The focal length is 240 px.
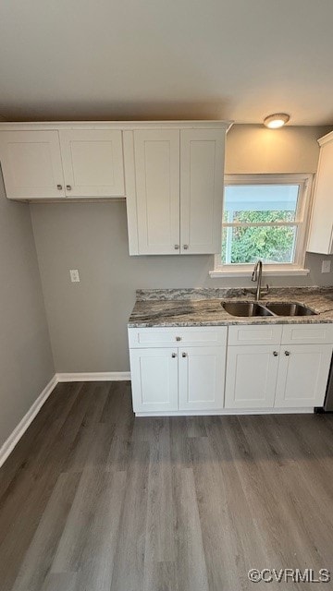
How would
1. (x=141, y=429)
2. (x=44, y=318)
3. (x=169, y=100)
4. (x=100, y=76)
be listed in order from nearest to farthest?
(x=100, y=76), (x=169, y=100), (x=141, y=429), (x=44, y=318)

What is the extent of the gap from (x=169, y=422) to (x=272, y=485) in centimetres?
83

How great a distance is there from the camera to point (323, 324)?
1.81 meters

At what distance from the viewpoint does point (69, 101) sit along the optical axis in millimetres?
1619

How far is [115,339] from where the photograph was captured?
248 cm

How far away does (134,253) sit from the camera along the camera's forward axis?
1.97 meters

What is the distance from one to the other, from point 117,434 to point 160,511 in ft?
2.15

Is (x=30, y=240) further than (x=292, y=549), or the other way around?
(x=30, y=240)

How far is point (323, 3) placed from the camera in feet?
3.20

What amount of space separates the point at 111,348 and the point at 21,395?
861 mm

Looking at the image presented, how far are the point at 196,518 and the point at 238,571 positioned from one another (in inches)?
10.7

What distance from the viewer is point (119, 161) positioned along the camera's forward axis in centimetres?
179

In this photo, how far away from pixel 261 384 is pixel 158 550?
1.24 metres

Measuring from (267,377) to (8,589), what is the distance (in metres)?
1.87

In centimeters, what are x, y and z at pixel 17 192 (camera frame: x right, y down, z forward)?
(-114, -79, 182)

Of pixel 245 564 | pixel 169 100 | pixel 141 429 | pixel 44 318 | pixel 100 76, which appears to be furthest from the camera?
pixel 44 318

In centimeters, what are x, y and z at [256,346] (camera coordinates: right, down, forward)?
(70, 40, 186)

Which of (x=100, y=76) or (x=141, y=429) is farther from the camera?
(x=141, y=429)

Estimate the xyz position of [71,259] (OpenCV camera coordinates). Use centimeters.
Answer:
(-90, -34, 227)

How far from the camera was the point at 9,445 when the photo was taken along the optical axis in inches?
70.1

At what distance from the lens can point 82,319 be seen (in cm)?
243

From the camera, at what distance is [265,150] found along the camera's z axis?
2.10 metres

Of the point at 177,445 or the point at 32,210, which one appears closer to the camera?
the point at 177,445
